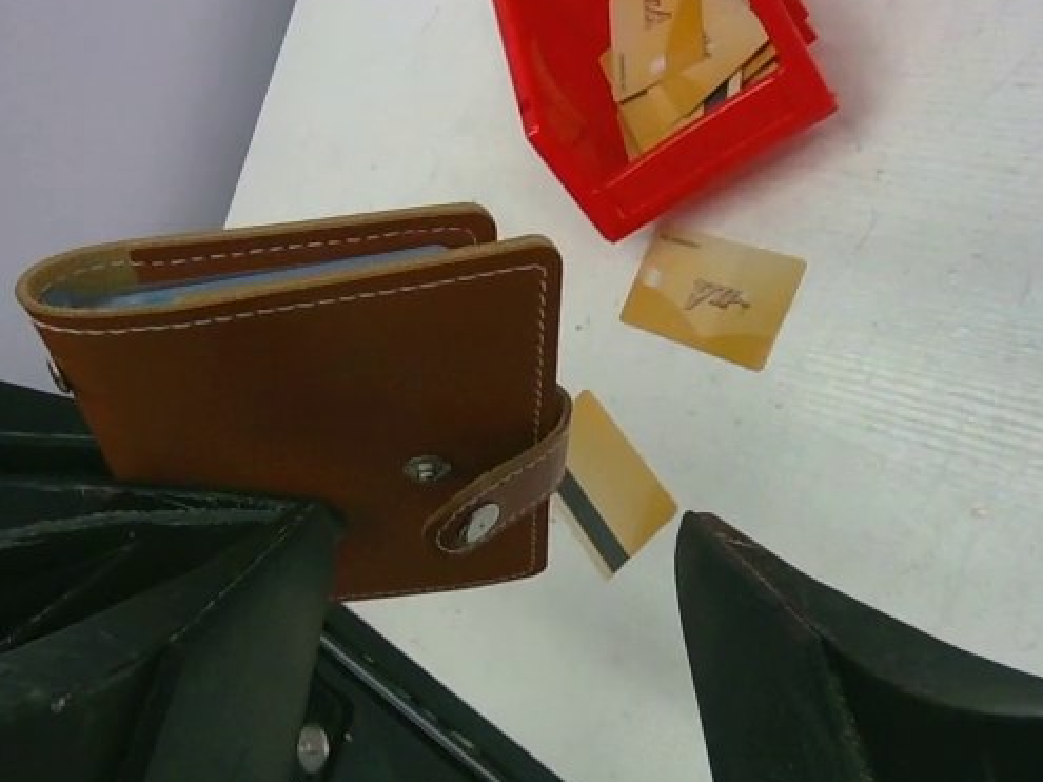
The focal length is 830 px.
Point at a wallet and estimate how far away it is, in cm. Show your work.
Location: (380, 386)
Edge pixels: (97, 437), (558, 384)
Span in the image = sqrt((558 - 97)^2 + (437 - 384)^2) = 464 px
Actual span ≈ 8.0 cm
Depth = focal length * actual span / span in the image = 830 * 8.0 / 464 = 14.3 cm
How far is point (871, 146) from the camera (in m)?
0.357
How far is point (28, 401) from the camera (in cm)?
15.7
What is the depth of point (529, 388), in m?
0.152
